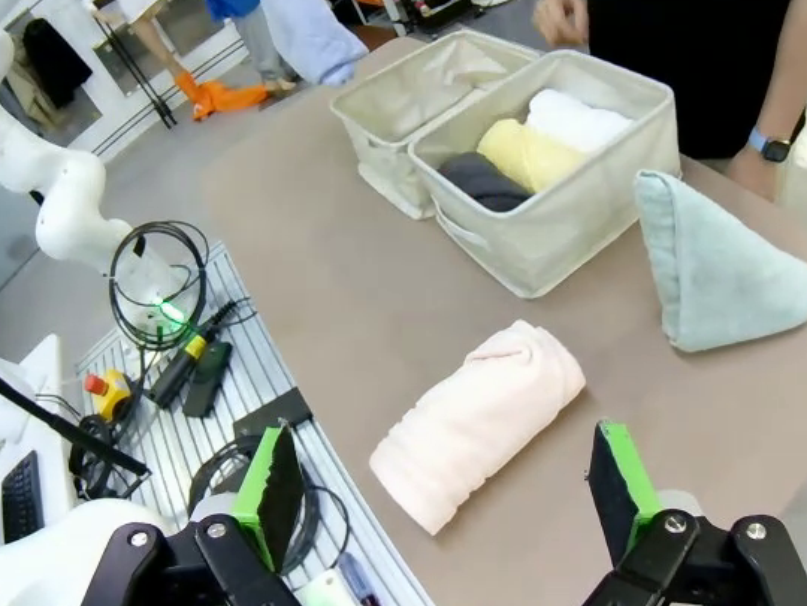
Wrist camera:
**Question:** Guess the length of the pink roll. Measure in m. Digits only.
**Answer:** 0.215

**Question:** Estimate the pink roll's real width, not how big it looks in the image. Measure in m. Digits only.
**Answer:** 0.098

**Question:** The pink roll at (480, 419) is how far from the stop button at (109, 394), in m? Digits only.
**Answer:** 0.807

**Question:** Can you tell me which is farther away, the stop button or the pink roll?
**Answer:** stop button

